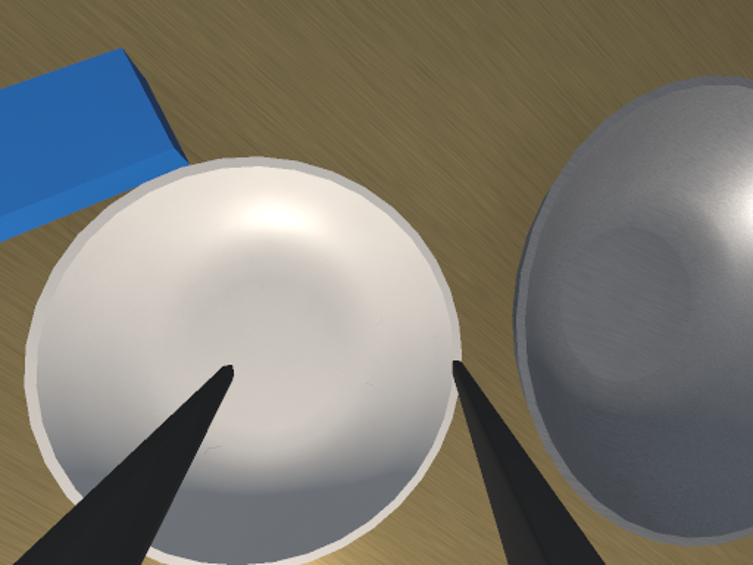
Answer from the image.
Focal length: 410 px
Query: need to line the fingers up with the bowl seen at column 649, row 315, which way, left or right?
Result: Going by the photo, right.
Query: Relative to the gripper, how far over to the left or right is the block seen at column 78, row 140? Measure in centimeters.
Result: Something like 7.7 cm to the left.
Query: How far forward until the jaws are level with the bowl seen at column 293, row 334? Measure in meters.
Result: Roughly 0.034 m.
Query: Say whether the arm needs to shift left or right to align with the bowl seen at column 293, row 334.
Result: Easy: left.
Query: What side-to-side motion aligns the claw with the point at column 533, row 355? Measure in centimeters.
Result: 7.1 cm to the right, roughly.
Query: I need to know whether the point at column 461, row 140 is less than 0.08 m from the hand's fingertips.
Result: No.
